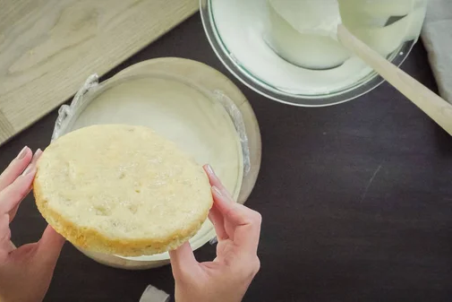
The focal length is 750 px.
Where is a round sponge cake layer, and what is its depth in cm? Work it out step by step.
Position in the image: (121, 191)
Endpoints: (37, 175), (210, 207)
Apparent span = √((210 - 37)² + (207 - 175)²) = 176 px
Physical span ≈ 17.5 cm
Distance from the camera = focal length × physical span / apparent span = 750 × 17.5 / 176 = 74.6 cm
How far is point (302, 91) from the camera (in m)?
0.86
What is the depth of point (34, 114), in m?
0.99
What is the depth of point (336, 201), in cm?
100.7
